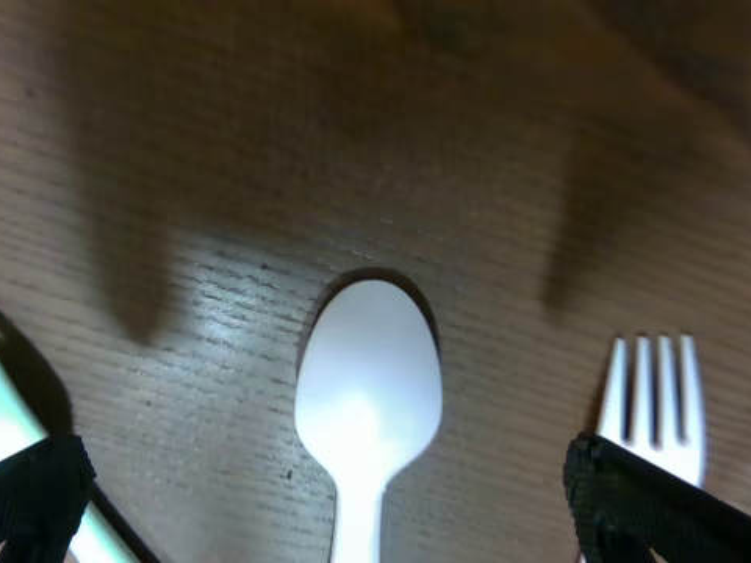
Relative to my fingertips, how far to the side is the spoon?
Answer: 12 millimeters right.
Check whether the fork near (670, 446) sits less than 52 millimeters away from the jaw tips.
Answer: No.
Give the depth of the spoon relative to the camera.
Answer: 115 millimeters.
